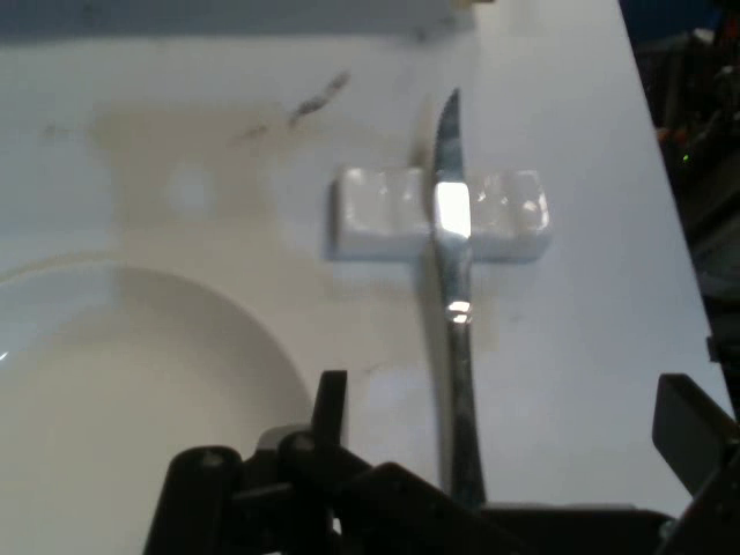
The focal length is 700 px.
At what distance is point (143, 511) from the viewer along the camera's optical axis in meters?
0.268

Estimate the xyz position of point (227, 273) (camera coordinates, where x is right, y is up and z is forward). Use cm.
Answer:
(-6.6, 0.1, 32.0)

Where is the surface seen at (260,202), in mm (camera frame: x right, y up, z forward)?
(-53, 36, 338)

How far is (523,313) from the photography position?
0.330 meters

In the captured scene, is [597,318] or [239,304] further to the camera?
[597,318]

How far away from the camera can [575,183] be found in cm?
36.8

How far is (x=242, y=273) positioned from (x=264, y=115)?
0.091 meters

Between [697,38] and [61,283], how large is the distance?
0.680 meters

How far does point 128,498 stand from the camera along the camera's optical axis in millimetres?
270

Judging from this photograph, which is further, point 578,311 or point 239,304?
point 578,311

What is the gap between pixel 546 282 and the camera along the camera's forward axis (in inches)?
13.37

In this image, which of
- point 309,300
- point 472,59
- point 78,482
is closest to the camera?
point 78,482

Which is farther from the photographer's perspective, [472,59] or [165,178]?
[472,59]

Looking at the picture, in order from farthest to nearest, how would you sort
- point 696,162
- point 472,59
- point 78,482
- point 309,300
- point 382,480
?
point 696,162 → point 472,59 → point 309,300 → point 78,482 → point 382,480

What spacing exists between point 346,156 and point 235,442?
15.4 centimetres

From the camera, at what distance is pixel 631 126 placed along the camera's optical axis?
38.9cm

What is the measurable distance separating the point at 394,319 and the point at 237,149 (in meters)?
0.118

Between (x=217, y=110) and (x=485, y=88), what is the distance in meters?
0.145

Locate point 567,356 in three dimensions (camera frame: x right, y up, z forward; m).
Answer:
(0.091, -0.037, 0.324)

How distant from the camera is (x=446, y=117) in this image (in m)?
0.348

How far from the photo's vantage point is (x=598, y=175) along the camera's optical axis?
37.2 cm

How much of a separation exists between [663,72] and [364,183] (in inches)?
21.66

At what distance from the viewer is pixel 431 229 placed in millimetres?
320
